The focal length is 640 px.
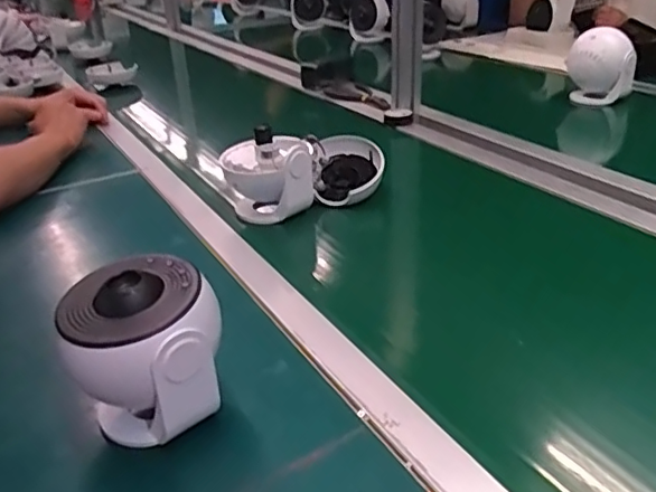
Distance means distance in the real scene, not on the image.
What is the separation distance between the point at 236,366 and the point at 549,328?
97.6cm

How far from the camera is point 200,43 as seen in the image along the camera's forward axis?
2251 mm

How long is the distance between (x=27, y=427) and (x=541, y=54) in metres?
1.51

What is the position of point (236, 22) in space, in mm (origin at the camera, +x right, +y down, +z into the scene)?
(-365, -893, 2547)

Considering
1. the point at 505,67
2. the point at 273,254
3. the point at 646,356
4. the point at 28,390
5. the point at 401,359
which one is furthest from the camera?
the point at 505,67

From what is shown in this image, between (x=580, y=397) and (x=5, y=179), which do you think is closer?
(x=5, y=179)

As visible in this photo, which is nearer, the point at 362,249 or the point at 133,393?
the point at 133,393

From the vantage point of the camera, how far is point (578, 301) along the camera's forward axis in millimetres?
1331

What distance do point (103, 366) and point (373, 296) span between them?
1.03m

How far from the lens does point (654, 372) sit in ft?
4.19

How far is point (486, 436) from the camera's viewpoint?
1.43 m

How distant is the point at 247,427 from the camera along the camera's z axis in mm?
494

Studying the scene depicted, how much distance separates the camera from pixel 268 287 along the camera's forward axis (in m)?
0.87

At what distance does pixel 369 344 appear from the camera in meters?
1.47

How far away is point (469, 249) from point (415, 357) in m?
0.29

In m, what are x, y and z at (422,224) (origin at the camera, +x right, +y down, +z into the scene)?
(0.196, -0.045, 1.323)

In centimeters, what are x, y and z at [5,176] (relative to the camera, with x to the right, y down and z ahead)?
(-44.0, -9.5, 86.8)

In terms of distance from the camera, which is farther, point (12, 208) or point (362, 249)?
point (362, 249)

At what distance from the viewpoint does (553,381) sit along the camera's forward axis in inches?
54.46

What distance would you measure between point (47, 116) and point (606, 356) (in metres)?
1.16

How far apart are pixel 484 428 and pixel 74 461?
44.65 inches

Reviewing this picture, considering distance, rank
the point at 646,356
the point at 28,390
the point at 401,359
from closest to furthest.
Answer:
the point at 28,390 → the point at 646,356 → the point at 401,359

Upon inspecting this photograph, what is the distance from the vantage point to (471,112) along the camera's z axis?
1708 millimetres
